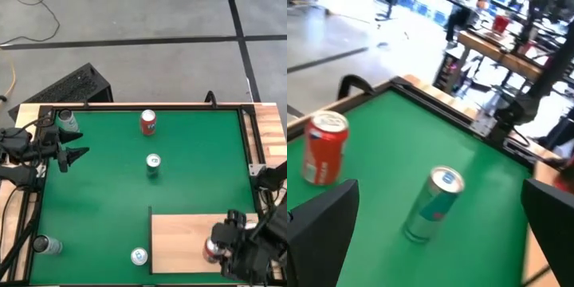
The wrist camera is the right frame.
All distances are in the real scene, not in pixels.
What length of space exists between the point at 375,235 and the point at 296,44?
265.3cm

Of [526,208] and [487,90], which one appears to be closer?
[526,208]

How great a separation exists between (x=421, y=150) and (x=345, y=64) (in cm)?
223.2

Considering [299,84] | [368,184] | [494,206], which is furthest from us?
[299,84]

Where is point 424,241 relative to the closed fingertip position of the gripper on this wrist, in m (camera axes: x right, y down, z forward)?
(-0.015, 0.148, 0.329)

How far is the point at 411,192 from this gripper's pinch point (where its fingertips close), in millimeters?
423

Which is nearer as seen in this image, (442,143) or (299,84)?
(442,143)

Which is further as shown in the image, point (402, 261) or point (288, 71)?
point (288, 71)

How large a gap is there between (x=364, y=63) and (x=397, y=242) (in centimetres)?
261.1

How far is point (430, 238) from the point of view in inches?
17.96

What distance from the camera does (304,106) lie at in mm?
1767

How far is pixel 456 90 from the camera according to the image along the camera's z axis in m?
2.516

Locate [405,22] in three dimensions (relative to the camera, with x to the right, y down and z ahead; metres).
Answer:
(-0.398, -1.890, 4.043)

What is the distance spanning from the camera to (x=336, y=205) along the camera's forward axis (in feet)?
0.268

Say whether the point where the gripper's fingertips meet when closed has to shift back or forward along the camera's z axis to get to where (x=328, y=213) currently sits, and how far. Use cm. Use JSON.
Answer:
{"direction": "back", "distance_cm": 3.4}

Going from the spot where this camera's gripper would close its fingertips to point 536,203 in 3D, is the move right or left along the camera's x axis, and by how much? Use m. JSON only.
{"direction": "right", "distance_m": 0.035}

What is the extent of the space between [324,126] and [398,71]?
2642 mm

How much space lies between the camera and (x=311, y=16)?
129.95 inches

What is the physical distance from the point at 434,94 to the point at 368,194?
506 millimetres

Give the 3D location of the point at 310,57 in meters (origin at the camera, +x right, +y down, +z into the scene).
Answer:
(-1.128, -0.804, 2.368)

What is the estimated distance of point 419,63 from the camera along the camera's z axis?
3367 mm

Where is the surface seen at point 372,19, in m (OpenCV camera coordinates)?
(-0.864, -1.820, 3.763)

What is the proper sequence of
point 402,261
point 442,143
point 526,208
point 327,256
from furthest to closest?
point 442,143
point 402,261
point 526,208
point 327,256

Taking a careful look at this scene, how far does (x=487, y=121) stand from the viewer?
0.825 m

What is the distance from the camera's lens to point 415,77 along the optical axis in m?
0.963

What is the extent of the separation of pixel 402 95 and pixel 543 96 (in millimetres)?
403

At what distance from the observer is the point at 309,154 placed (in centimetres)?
39.2
